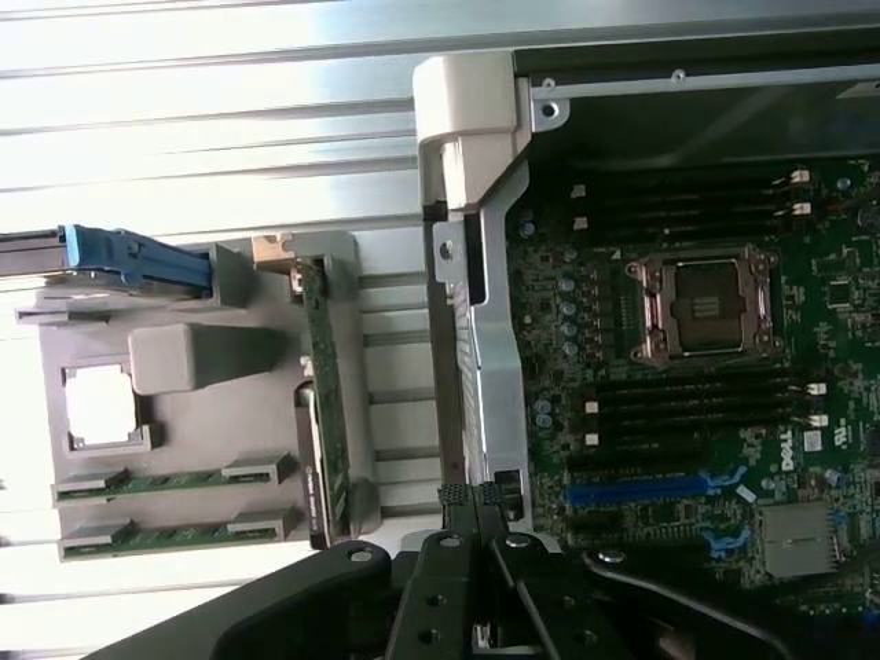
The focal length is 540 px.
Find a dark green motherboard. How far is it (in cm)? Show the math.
Location: (695, 308)
Endpoints: (693, 171), (693, 561)
Apparent size = 561 - 171 = 390 px
Real size ≈ 25.8 cm
Distance = focal length · real size / apparent size = 540 · 25.8 / 390 = 35.7 cm
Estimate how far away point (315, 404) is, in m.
0.291
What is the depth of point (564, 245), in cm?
35.3
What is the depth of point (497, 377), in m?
0.203
